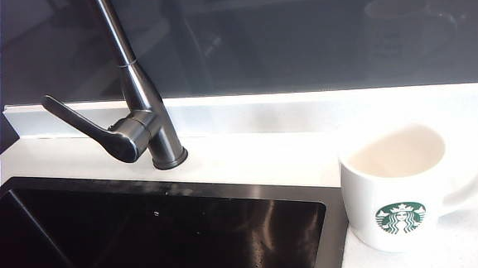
Teleop here, how wide is the mug at <398, 169> so I can set the jaws? -> 108mm
Determine the distance from the angled lever handle at <126, 139> to the mug at <398, 169>. -> 287mm
Which one's nearer, the mug at <398, 169> or the faucet? -> the mug
